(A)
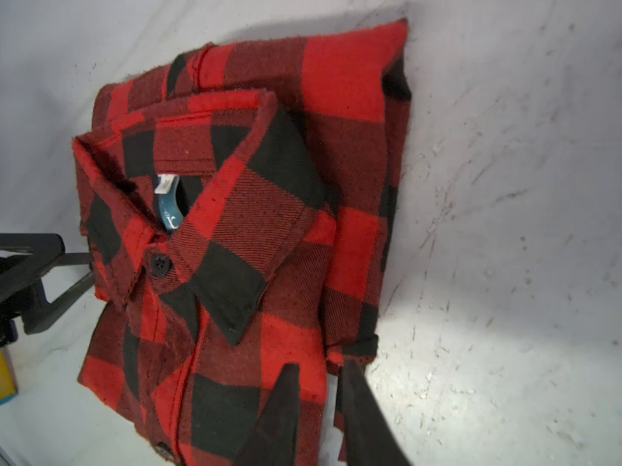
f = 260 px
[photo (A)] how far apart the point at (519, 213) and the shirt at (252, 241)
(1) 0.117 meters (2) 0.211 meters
1

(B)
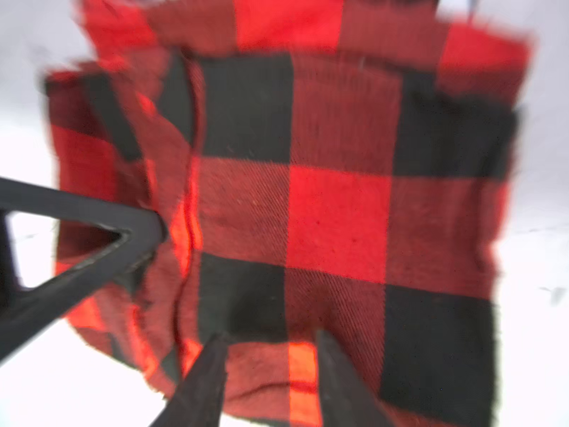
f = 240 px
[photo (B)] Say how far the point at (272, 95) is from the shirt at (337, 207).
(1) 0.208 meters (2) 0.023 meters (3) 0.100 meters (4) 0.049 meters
4

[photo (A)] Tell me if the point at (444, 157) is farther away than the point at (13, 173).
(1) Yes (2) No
2

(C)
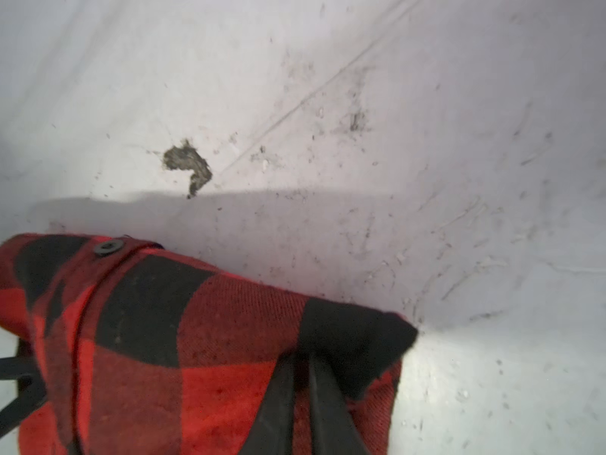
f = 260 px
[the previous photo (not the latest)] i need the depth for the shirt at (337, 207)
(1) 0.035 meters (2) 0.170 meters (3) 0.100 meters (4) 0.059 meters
3

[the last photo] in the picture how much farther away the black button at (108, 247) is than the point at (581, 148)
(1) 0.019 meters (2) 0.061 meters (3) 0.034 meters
3

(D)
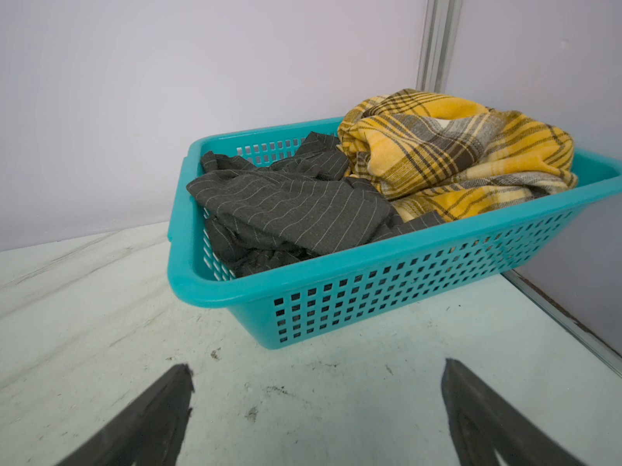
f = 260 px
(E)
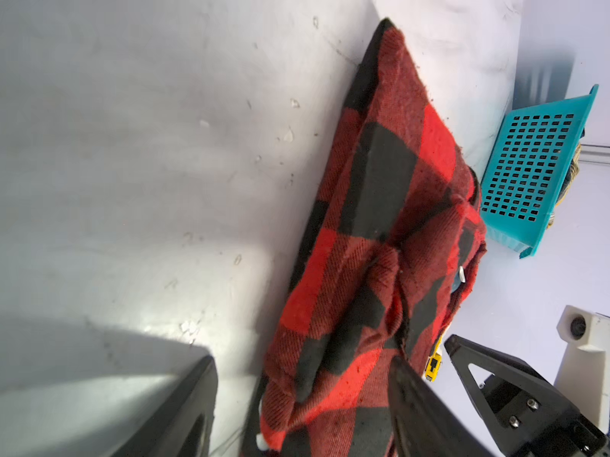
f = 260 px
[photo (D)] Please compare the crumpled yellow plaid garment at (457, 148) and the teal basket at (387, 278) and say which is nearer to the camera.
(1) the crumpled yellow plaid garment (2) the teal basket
2

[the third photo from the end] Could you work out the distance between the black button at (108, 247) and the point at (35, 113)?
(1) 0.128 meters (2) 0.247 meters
1

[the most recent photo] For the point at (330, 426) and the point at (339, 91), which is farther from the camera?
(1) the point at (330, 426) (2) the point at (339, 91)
1

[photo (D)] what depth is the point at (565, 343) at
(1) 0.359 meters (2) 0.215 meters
2

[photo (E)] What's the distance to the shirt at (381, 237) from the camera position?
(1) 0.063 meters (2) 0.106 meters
2

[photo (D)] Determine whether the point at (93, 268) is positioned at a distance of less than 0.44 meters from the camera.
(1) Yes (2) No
1

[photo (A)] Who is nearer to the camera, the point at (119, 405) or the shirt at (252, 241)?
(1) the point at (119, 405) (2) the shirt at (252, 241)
2

